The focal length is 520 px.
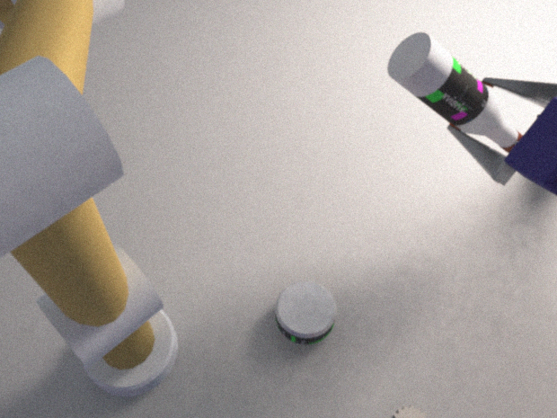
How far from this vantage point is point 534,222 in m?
0.847

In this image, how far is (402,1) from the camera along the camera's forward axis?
1176mm

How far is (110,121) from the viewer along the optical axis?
973mm

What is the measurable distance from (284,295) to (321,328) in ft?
0.227

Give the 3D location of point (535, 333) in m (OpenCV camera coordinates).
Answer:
(0.358, 0.174, 0.743)

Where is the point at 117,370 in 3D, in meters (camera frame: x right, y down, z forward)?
(-0.210, 0.211, 0.676)

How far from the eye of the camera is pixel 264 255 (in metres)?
0.812

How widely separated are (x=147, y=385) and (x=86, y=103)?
47.1 cm

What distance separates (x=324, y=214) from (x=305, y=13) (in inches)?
20.98

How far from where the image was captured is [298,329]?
0.709 metres

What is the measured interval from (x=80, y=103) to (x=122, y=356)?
417 millimetres

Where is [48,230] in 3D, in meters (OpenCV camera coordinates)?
(-0.157, 0.015, 0.352)

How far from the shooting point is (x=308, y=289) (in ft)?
2.435

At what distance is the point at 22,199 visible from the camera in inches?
11.73

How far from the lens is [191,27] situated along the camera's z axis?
112.9 cm

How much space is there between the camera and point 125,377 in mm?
671
